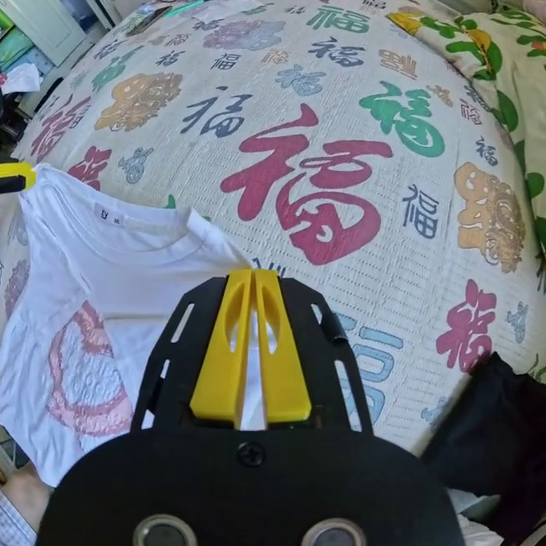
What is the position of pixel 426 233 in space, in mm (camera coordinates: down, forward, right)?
(-49, 253, 191)

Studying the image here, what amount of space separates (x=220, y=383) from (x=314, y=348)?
0.109 ft

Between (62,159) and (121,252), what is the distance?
0.28 metres

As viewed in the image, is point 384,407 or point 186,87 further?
point 186,87

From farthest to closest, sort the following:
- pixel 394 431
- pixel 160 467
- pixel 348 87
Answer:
pixel 348 87
pixel 394 431
pixel 160 467

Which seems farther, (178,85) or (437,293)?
(178,85)

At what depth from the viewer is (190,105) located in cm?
29.5

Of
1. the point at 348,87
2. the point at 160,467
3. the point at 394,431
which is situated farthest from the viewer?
the point at 348,87

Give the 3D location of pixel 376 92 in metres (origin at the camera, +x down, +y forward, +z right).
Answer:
(-0.282, 0.283, 0.169)

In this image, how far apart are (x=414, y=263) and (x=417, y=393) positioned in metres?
0.16

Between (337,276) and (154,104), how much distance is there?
401mm

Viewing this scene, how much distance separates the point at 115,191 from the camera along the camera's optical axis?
0.28 metres

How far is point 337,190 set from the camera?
260 millimetres

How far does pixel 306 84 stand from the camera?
0.949 feet

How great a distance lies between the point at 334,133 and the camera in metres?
0.27

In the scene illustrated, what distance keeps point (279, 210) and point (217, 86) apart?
0.25 meters

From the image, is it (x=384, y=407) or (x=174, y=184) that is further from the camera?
(x=174, y=184)

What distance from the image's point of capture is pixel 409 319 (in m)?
0.24

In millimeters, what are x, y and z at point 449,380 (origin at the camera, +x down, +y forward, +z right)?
(133, 229, 227)

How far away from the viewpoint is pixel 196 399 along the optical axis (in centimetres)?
5.9

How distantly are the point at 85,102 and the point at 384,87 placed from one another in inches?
23.89

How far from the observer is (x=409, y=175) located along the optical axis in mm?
263

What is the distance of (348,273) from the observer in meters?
0.25
